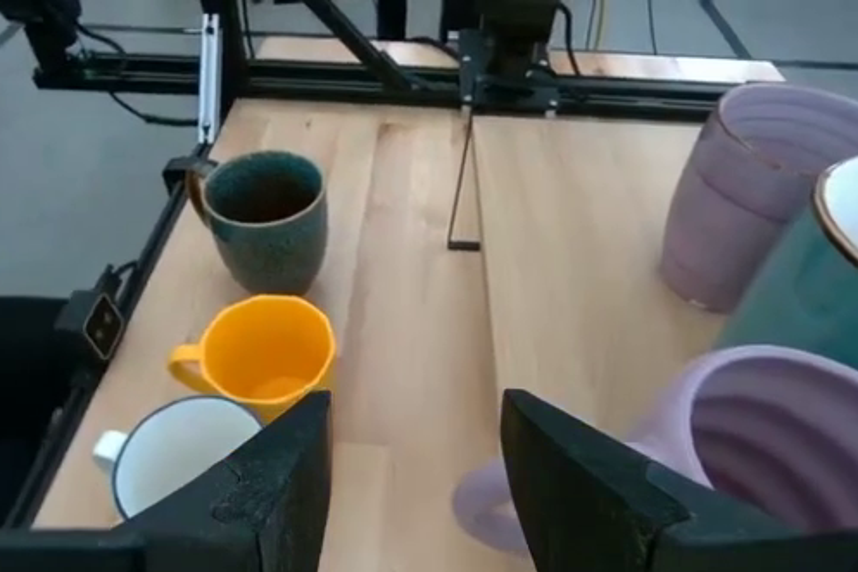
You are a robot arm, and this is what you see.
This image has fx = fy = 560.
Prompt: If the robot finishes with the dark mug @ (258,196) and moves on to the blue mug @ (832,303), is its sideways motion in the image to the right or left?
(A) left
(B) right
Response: B

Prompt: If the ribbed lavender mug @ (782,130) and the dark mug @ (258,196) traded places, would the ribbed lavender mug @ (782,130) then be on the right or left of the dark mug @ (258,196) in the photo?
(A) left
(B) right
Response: A

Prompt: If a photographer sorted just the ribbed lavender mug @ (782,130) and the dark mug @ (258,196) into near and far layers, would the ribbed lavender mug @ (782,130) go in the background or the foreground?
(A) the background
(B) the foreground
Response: B

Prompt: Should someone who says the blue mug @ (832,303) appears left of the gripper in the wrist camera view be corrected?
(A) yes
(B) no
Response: A

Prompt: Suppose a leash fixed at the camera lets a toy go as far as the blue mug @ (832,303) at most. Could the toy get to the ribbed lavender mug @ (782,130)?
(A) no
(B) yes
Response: A

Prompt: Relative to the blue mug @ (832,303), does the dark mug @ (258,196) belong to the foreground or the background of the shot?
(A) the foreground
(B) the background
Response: B

